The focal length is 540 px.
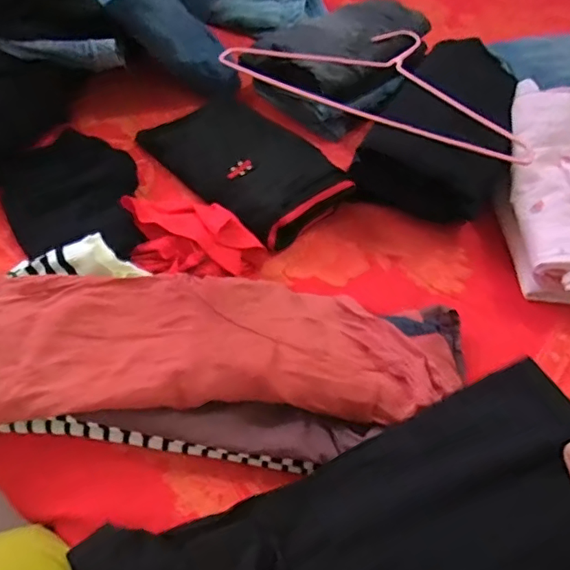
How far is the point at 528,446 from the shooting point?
37.5 centimetres

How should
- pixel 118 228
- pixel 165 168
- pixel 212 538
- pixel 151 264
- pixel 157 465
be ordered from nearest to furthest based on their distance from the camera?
pixel 212 538
pixel 157 465
pixel 151 264
pixel 118 228
pixel 165 168

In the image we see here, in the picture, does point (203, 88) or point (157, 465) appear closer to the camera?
point (157, 465)

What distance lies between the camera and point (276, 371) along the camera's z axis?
0.46 meters

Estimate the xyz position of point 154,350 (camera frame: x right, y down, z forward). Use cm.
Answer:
(-11.2, 5.6, 46.3)

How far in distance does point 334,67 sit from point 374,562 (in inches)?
23.98

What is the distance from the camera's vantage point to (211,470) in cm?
48.0

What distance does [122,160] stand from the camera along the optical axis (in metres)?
0.70

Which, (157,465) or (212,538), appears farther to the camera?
(157,465)

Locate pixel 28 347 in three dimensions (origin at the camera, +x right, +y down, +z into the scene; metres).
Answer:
(-0.218, 0.053, 0.459)

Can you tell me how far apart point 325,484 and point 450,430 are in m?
0.11

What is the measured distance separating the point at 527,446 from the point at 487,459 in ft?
0.10

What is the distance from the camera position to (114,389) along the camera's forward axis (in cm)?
45.4

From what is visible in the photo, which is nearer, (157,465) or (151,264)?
(157,465)

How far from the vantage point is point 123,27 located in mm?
710

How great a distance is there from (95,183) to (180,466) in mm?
382

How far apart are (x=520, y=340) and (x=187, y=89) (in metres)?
0.55

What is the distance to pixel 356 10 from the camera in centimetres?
82.8

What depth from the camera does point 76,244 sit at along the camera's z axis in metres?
0.56

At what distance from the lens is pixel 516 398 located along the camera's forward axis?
379 mm

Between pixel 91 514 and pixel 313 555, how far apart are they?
0.19m

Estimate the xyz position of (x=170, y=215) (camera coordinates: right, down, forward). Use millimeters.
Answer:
(-129, -79, 604)

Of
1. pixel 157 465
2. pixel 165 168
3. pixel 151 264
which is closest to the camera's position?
pixel 157 465
